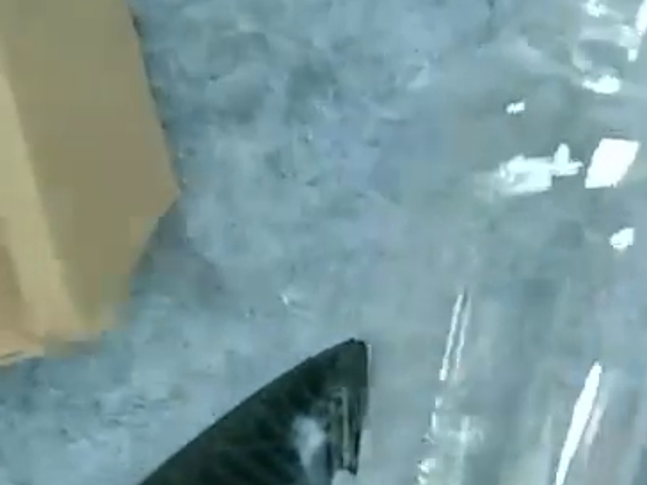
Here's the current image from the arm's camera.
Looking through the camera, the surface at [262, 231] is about 13 centimetres away.
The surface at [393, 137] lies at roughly 12 centimetres from the camera.
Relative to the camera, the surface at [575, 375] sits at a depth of 14 centimetres.
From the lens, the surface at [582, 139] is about 12 centimetres away.
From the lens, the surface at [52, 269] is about 9 centimetres away.
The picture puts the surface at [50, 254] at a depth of 9 centimetres.
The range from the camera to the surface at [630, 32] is 11 centimetres.
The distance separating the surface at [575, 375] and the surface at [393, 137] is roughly 5 centimetres.
